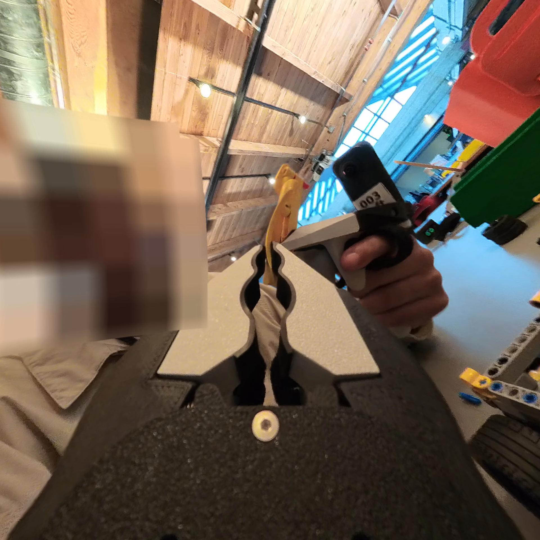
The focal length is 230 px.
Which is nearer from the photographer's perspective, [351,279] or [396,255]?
[351,279]

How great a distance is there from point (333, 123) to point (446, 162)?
2342mm

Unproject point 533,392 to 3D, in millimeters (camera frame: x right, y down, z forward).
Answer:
(114, 53, 98)

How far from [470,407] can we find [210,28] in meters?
3.392

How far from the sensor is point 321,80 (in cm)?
356.2

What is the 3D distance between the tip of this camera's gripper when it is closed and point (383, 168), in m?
0.168

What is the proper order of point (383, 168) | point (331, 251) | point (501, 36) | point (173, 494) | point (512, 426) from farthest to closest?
point (501, 36) → point (383, 168) → point (331, 251) → point (512, 426) → point (173, 494)

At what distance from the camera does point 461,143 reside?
122.56 inches

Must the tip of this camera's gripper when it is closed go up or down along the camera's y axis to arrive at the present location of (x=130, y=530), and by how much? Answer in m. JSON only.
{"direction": "down", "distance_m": 0.058}

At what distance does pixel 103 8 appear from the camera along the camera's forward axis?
4.415 feet

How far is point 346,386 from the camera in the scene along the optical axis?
2.41 inches

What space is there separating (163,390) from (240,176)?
4.645 m

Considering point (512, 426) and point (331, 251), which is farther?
point (331, 251)

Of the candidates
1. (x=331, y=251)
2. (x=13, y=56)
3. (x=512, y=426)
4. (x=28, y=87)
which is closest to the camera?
(x=512, y=426)

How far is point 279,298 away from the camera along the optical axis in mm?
108

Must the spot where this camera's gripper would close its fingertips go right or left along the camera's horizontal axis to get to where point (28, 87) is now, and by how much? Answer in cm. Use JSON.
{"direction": "left", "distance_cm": 129.7}

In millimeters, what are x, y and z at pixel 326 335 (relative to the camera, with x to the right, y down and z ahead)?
(19, 22, 75)

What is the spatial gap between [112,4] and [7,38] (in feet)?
2.186

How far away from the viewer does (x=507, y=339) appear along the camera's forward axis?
0.665 ft

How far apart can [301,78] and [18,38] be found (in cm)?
363.4

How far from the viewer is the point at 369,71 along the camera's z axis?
410.2cm

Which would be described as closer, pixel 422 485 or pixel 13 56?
pixel 422 485

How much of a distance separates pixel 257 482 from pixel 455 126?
1118 mm

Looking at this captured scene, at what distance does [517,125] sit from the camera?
0.545 m

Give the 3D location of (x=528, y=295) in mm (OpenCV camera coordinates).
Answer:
(257, 26, 225)

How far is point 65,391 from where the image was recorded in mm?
292

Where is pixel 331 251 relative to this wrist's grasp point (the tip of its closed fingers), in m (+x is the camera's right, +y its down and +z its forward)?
(0.046, 0.002, 0.015)
